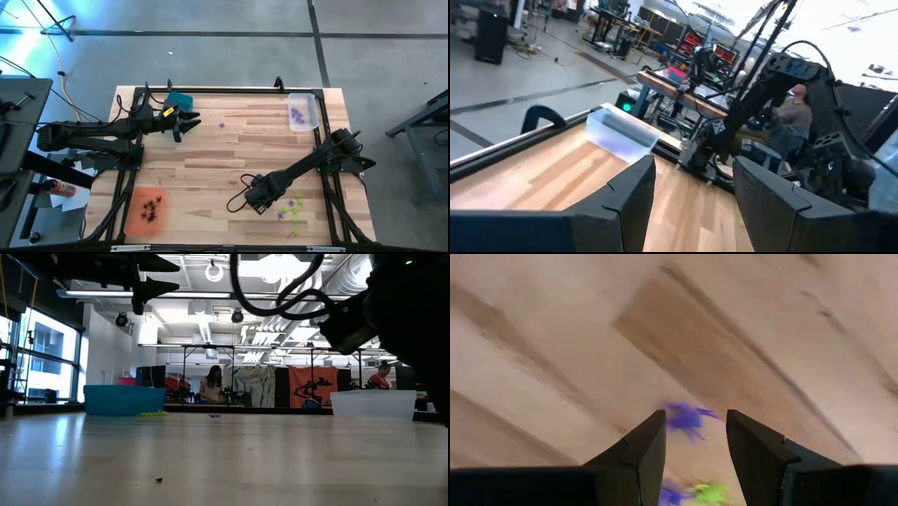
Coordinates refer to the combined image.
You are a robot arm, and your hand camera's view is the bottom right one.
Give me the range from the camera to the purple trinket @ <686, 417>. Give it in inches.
~5.2 inches
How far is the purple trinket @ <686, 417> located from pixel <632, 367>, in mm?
~42 millimeters
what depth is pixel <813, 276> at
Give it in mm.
~97 millimeters
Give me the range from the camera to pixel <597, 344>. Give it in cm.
~11.2 centimeters
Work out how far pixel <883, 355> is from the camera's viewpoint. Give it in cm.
~11.3 centimeters
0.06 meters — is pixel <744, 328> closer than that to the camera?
No
